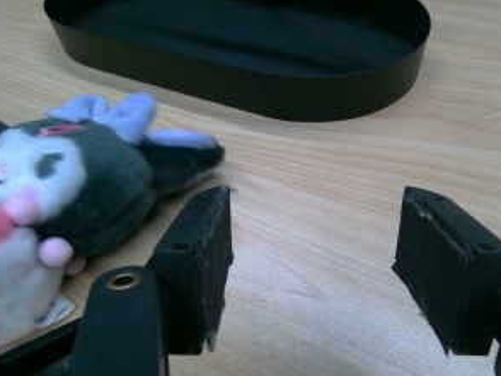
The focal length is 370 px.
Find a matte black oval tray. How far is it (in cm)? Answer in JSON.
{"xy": [302, 60], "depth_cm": 26.4}
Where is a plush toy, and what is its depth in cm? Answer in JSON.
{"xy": [77, 170], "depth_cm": 13.6}
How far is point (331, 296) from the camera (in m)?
0.149
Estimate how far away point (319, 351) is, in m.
0.135
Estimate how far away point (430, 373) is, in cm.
12.9
